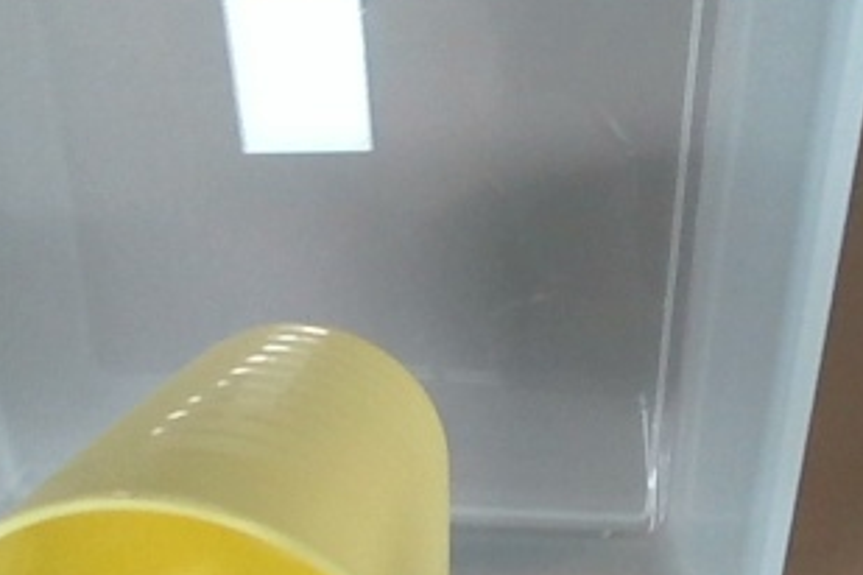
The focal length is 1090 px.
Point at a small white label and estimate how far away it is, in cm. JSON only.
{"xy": [297, 37], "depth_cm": 28.3}
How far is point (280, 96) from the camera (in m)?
0.290
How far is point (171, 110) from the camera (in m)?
0.294
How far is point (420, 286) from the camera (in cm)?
31.4
